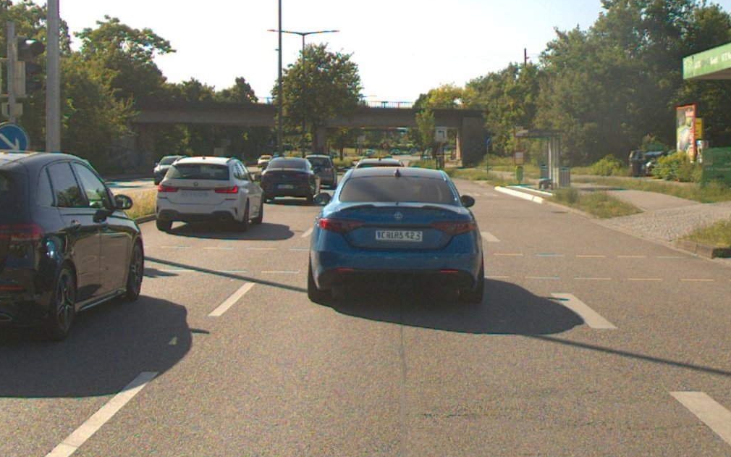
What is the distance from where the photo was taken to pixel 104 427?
6.85 metres

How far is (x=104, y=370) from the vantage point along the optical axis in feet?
28.7

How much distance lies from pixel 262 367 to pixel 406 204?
10.8 feet

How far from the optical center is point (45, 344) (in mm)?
9105

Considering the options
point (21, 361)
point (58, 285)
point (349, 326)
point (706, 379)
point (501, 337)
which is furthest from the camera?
point (349, 326)

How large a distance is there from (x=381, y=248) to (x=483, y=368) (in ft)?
9.69

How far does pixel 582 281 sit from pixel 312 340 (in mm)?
6212

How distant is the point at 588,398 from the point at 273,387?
212 centimetres

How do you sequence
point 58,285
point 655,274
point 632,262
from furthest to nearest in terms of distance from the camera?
point 632,262
point 655,274
point 58,285

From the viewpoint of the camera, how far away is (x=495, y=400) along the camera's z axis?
756 centimetres

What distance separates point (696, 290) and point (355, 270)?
5061 mm

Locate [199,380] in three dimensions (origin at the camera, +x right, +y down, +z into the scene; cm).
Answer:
(-115, 100, 825)

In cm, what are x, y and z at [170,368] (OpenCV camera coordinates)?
(-143, 97, 876)

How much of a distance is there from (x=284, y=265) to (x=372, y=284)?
566 cm

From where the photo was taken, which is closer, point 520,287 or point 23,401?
point 23,401

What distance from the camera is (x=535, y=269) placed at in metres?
17.1

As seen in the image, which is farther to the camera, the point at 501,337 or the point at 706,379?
the point at 501,337

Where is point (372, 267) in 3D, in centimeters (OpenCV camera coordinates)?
(7, 36, 1136)

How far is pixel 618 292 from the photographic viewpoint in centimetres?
1397

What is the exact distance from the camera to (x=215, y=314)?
11691 mm

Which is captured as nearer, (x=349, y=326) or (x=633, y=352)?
(x=633, y=352)

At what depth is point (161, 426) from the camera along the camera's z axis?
6.99m

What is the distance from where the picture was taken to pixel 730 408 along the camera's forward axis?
291 inches
